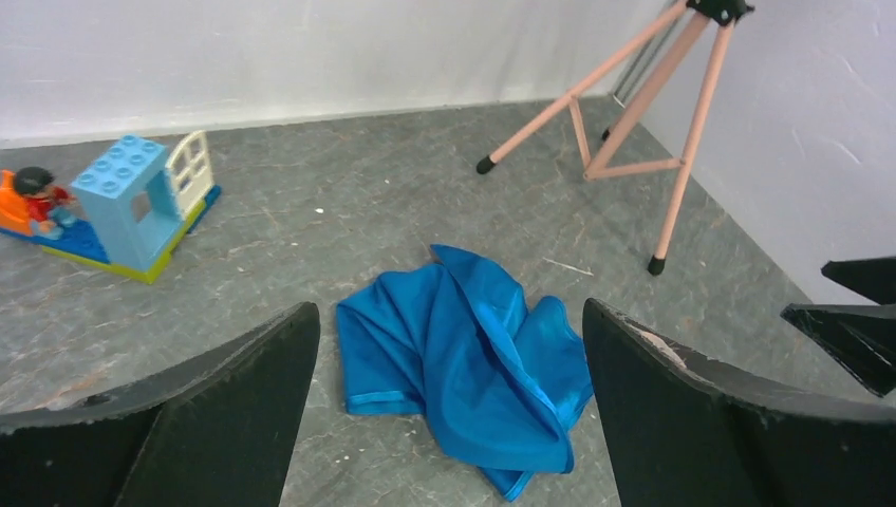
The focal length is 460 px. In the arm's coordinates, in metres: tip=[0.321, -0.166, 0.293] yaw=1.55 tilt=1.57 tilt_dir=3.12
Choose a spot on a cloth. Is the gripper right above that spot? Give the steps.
Cloth: pixel (465, 359)
Going straight down, the gripper lands at: (362, 498)
Gap right in the image ≈ 0.072 m
Gap up in the image ≈ 0.102 m
Image right, in the arm's axes = (cos(yaw), sin(yaw)) = (cos(1.55), sin(1.55)) = (0.021, 1.000)
Image up, in the arm's axes = (-sin(yaw), cos(yaw)) = (-1.000, 0.021)
Move = gap right · image right + gap up · image up = 0.072 · (0.021, 1.000) + 0.102 · (-1.000, 0.021) = (-0.100, 0.074) m
Target = tip + move = (0.321, -0.166) + (-0.100, 0.074) = (0.221, -0.092) m
Length of the move = √((-0.100)² + 0.074²) = 0.124 m
Lined up (within 0.02 m)? 0.124 ≥ 0.02, so no
